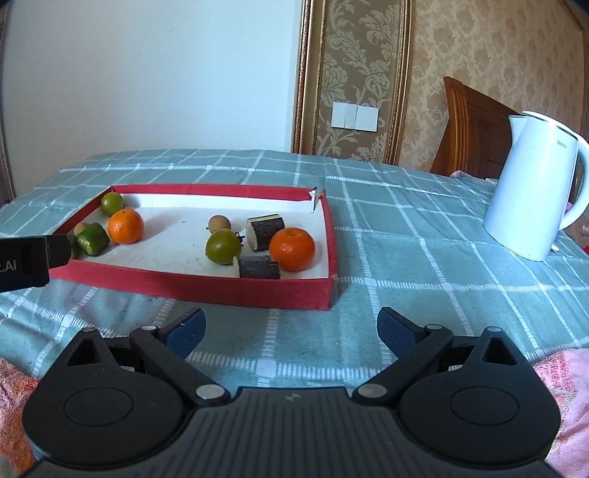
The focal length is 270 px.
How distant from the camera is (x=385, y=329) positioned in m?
0.117

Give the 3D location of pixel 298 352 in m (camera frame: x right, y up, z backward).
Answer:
(0.005, -0.077, -0.188)

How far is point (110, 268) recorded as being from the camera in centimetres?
19.8

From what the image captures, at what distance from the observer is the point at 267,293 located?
21.0 centimetres

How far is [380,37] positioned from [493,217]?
0.741 meters

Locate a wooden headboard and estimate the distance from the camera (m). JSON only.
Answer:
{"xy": [475, 129], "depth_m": 0.888}

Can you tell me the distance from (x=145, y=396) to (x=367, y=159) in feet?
3.296

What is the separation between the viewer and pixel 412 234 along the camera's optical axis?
0.356 m

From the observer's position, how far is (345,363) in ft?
0.594

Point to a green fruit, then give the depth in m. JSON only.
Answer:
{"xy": [224, 246], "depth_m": 0.251}

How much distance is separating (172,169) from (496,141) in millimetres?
1308

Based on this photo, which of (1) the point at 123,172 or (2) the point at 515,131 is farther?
(1) the point at 123,172

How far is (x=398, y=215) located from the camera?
0.406 meters

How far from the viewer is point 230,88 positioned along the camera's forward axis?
785mm

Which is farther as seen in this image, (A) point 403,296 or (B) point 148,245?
(B) point 148,245

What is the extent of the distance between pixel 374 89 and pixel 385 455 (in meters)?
0.996

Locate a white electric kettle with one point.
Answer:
[534,184]

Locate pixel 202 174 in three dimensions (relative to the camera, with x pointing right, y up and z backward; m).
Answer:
(-0.172, 0.136, -0.498)

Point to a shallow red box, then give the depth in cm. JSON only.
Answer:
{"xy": [206, 285], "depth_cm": 20.3}

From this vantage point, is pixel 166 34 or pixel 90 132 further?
pixel 90 132

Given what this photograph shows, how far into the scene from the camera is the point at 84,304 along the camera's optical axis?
0.197m
